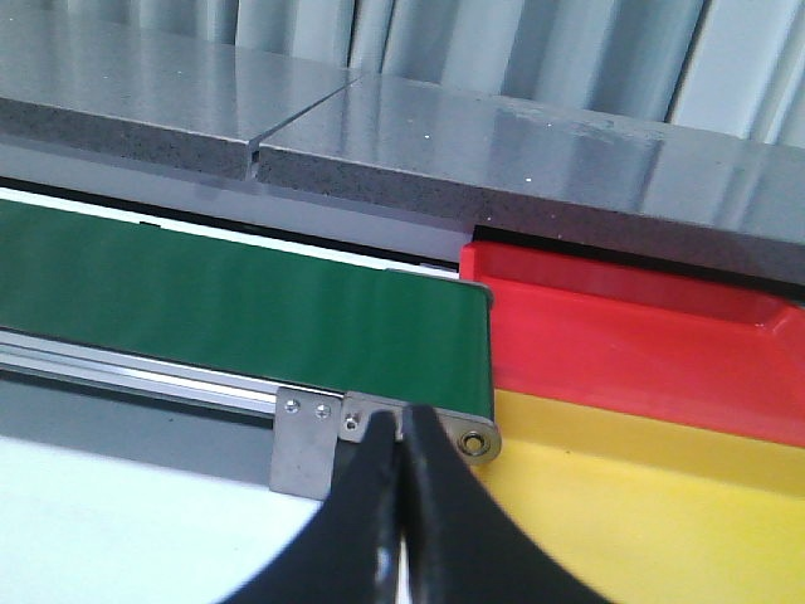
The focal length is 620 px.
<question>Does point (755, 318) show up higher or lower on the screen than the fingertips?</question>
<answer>Higher.</answer>
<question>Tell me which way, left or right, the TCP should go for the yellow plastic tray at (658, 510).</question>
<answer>Right.</answer>
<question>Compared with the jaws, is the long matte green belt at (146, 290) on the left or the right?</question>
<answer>Left.</answer>
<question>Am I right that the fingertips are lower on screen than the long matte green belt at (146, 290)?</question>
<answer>Yes.</answer>
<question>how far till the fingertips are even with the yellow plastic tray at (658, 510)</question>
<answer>Approximately 19.9cm.</answer>
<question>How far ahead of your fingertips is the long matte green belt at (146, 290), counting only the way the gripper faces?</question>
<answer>Approximately 24.8cm.</answer>
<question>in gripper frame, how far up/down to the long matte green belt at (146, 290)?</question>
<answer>Down by 6.1cm.</answer>
